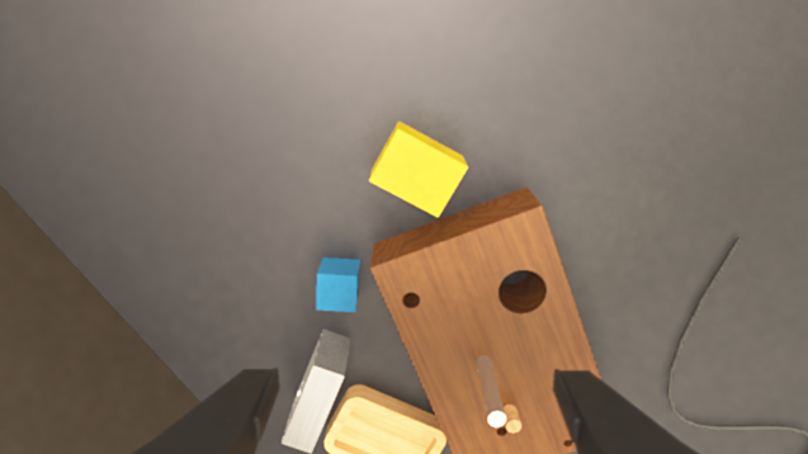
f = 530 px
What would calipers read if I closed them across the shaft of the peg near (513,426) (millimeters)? 10
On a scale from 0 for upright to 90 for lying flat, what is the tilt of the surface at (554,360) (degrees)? 90
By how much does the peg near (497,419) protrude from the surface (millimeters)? 54
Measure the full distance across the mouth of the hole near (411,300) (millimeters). 11
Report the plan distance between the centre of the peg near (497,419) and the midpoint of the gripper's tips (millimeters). 133
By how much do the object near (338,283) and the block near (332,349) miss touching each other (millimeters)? 30
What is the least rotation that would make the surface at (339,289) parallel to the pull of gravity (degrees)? 90
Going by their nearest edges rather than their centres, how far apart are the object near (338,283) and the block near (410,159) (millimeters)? 63
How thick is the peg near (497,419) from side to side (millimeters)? 10
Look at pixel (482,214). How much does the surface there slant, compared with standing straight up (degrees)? 0
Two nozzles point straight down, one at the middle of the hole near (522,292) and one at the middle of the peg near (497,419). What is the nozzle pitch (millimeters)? 55
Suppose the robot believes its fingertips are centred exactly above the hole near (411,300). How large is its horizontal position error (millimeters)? 79
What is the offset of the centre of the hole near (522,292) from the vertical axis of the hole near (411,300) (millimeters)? 71
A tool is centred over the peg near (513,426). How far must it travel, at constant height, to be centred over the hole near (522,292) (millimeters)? 89
